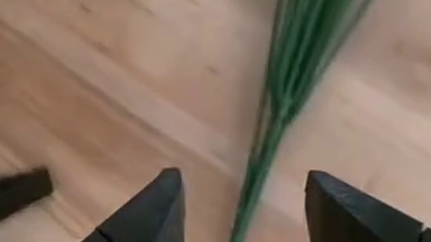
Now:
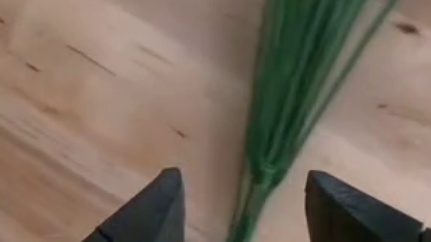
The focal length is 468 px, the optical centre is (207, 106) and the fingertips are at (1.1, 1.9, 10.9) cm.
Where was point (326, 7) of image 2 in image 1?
out of view
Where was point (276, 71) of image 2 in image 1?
[295, 15]
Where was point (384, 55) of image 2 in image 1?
[401, 0]
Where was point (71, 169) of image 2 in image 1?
[115, 99]
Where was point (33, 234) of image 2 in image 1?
[82, 156]
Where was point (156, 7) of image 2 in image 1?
out of view
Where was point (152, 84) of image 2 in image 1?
[187, 24]
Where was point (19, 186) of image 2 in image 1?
[71, 114]
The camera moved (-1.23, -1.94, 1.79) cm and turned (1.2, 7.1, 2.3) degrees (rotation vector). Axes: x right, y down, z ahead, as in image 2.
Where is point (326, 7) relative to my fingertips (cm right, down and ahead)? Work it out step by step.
Same point in image 1: out of view, so can't triangulate
Estimated depth ≈ 14.6 cm
Right of the camera = (x - centre x) × depth / focal length = (326 - 207) × 14.6 / 468 = 3.7 cm
Down from the camera = (y - centre y) × depth / focal length = (7 - 106) × 14.6 / 468 = -3.1 cm
From the fingertips = (right, down, depth) - fingertips = (3.7, -3.1, 14.6) - (1.1, 1.9, 10.9) = (2.6, -5.0, 3.7) cm
Between the fingers? no
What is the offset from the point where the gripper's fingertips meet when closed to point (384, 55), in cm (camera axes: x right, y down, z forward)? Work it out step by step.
Same point in image 1: (401, 0)
Lens distortion: small
Corrected for the turn = (401, 0) rotated by (-1.2, -7.1, -2.3) degrees = (331, 8)
Parallax in x = 331 - 384 = -53 px
Pixels from centre = 331 - 207 = 124 px
Depth = (focal length × move right - pixels from centre × move ahead) / parallax = (468 × (-1.23) - 124 × 1.79) / (-53) = (-575.64 - 221.96) / (-53) = -797.6 / (-53) = 15.0 cm
Right of the camera = (x - centre x) × depth / focal length = (384 - 207) × 15.0 / 468 = 5.7 cm
Down from the camera = (y - centre y) × depth / focal length = (55 - 106) × 15.0 / 468 = -1.6 cm
From the fingertips = (right, down, depth) - fingertips = (5.7, -1.6, 15.0) - (1.1, 1.9, 10.9) = (4.6, -3.5, 4.1) cm
Between the fingers? no
